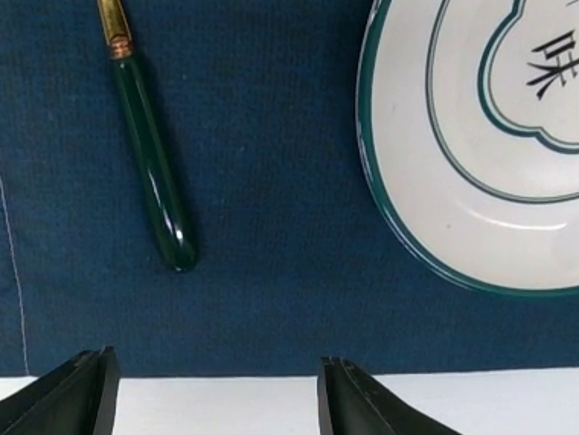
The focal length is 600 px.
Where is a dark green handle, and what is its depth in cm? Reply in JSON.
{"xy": [162, 193], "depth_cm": 21.9}
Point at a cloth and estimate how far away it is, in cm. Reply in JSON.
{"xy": [249, 20], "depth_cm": 19.3}
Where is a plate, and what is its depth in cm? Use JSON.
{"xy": [540, 112], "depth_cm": 21.7}
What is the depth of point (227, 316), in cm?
25.8
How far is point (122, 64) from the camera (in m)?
0.194
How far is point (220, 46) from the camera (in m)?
0.197
